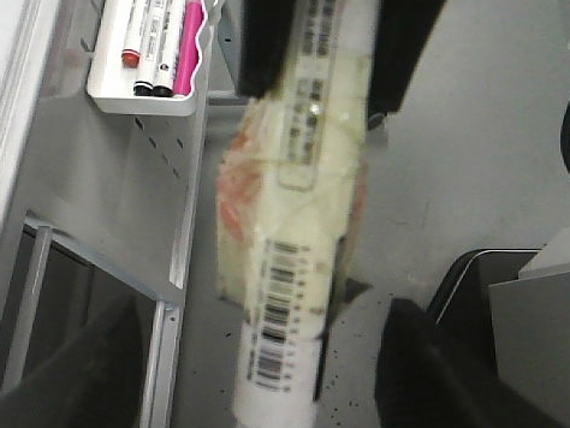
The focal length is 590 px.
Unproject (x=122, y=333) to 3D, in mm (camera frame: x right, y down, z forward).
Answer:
(-26, 19, 95)

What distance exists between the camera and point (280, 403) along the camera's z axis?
96mm

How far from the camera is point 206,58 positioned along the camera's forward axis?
1.554 feet

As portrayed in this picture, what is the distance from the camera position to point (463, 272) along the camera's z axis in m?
0.942

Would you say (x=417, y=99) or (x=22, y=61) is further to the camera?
(x=417, y=99)

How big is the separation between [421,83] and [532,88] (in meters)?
0.209

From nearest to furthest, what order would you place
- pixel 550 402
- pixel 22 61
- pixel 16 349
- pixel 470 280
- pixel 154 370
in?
1. pixel 22 61
2. pixel 16 349
3. pixel 154 370
4. pixel 550 402
5. pixel 470 280

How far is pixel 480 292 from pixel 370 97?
0.868 metres

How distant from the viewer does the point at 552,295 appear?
0.696 m

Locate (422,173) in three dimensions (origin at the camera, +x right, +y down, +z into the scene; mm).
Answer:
(261, -77, 1133)

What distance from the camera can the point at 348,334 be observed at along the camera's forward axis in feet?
3.389

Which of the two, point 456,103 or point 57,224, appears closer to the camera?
point 57,224

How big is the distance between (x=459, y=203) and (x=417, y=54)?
1.058 m

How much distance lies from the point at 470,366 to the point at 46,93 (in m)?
0.288

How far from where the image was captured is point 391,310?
0.110 metres

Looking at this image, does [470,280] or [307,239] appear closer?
[307,239]

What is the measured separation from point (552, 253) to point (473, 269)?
0.398ft

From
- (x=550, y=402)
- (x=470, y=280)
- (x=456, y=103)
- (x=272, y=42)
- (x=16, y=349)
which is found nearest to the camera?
(x=272, y=42)

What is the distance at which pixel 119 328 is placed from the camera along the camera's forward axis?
0.313 ft

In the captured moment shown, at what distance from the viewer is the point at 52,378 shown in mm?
81

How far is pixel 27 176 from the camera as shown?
30.5cm

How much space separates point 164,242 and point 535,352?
1.487 feet

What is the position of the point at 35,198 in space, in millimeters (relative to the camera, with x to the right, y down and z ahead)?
(-153, -9, 361)
